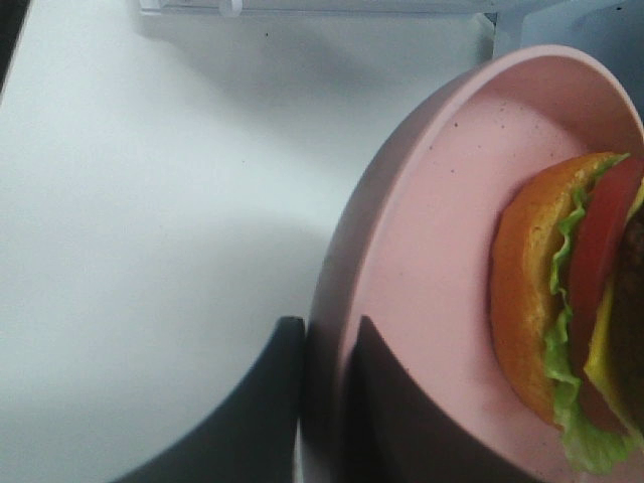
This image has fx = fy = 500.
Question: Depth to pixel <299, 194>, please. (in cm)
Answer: about 34.3 cm

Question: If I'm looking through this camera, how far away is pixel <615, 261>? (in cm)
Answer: about 14.1 cm

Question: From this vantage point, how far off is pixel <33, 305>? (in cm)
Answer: about 24.0 cm

